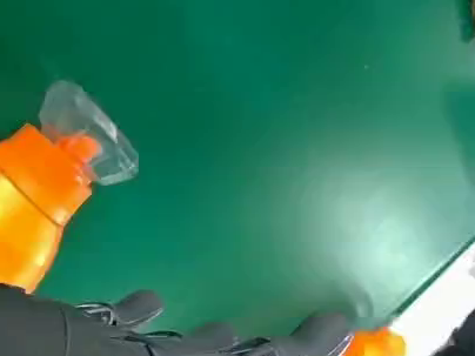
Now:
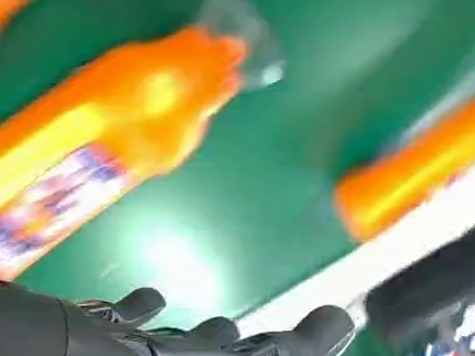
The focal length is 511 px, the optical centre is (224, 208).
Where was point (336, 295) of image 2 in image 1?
out of view
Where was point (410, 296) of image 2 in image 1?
out of view
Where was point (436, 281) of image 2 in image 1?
out of view
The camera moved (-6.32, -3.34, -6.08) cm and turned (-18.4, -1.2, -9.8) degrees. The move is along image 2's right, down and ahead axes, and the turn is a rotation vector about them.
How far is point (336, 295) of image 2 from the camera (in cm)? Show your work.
Match in image 1: out of view, so can't triangulate
Depth ≈ 95.3 cm
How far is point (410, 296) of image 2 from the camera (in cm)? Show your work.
Match in image 1: out of view, so can't triangulate
Depth ≈ 97.5 cm
